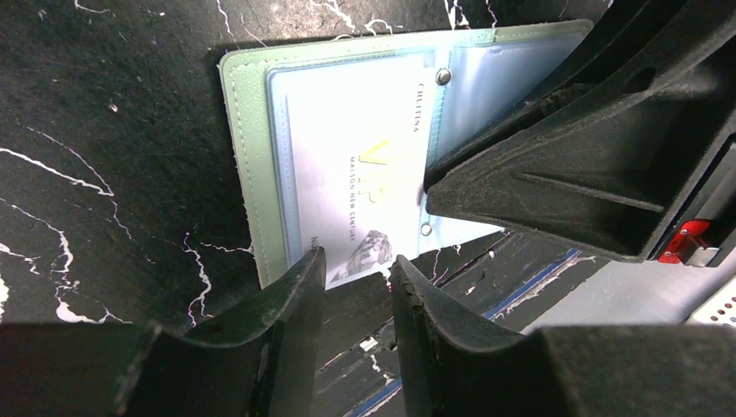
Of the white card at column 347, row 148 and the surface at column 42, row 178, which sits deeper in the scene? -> That would be the white card at column 347, row 148.
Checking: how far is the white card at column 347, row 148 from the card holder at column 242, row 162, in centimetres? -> Roughly 3.7 cm in a straight line.
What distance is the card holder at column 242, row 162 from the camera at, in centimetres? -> Approximately 12.2 cm.
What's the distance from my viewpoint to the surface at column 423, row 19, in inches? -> Maybe 5.1 in.
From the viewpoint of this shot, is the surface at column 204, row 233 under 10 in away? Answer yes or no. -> yes
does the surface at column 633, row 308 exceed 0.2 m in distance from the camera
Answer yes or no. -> yes
